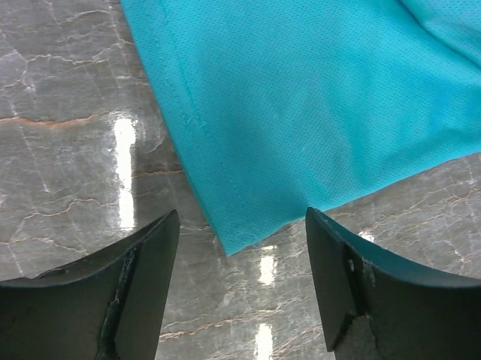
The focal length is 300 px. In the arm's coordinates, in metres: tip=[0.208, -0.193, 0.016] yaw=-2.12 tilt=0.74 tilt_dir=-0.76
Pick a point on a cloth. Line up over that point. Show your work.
Cloth: at (299, 104)
Spot straight below the gripper: (239, 214)
Gap right in the image: about 0.031 m
Gap up in the image: about 0.057 m
Image right, in the arm's axes = (cos(yaw), sin(yaw)) = (cos(-2.12), sin(-2.12)) = (-0.522, -0.853)
Image up, in the arm's axes = (-sin(yaw), cos(yaw)) = (0.853, -0.522)
Move = gap right * image right + gap up * image up = 0.031 * (-0.522, -0.853) + 0.057 * (0.853, -0.522) = (0.032, -0.056) m
Target = tip + move = (0.208, -0.193) + (0.032, -0.056) = (0.240, -0.249) m
Distance to move = sqrt(0.032^2 + (-0.056)^2) = 0.064 m
Lined up to begin with (within 0.02 m)? 0.064 >= 0.02, so no
